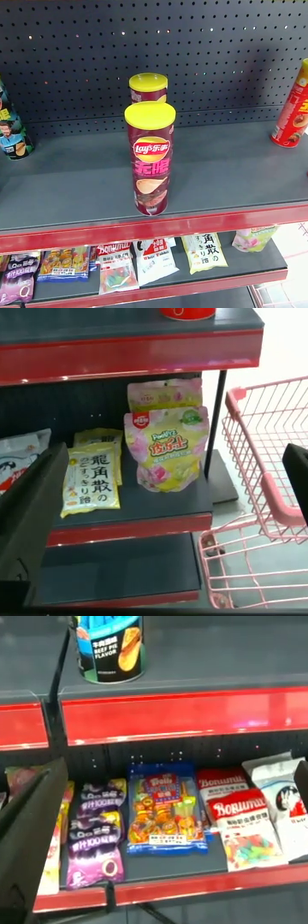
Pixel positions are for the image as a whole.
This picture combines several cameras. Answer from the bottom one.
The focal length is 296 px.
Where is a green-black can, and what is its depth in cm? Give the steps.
Location: (108, 647)
Opposite edges: (78, 649), (141, 649)
Size in the image = 141 - 78 = 63 px
Physical size ≈ 5.5 cm
Distance = focal length * physical size / size in the image = 296 * 5.5 / 63 = 25.8 cm
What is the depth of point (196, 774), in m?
0.749
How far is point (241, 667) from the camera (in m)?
0.287
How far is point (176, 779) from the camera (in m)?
0.690
